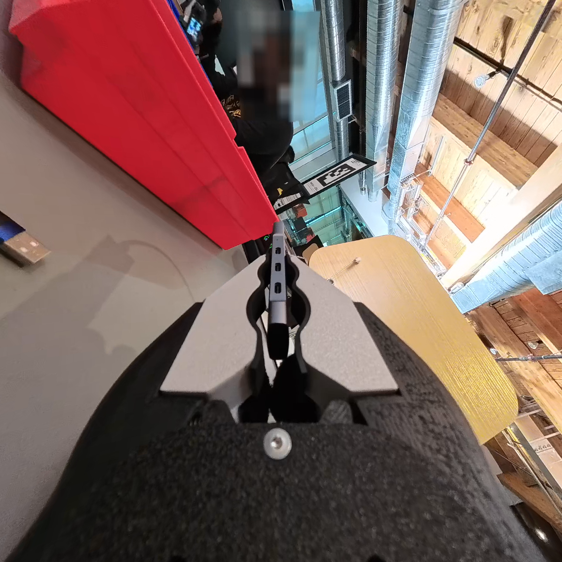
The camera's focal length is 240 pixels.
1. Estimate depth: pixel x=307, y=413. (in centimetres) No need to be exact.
about 9cm
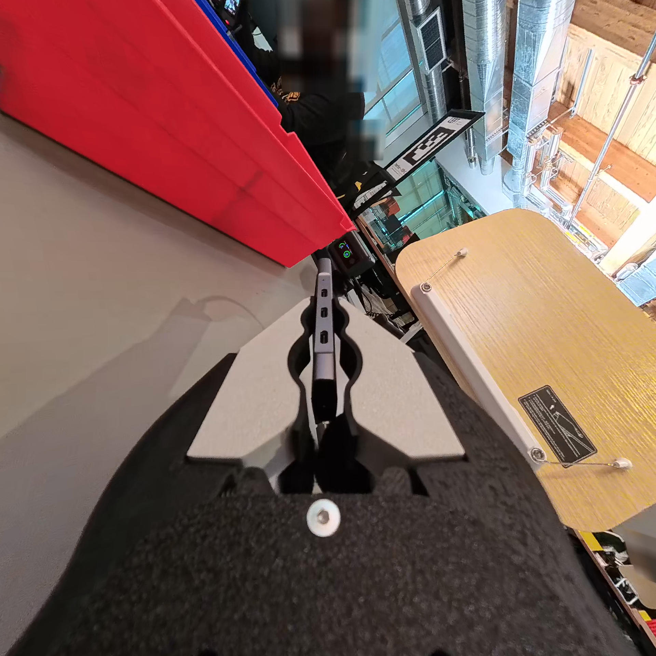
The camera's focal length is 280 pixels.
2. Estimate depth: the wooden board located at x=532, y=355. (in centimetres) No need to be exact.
about 30cm
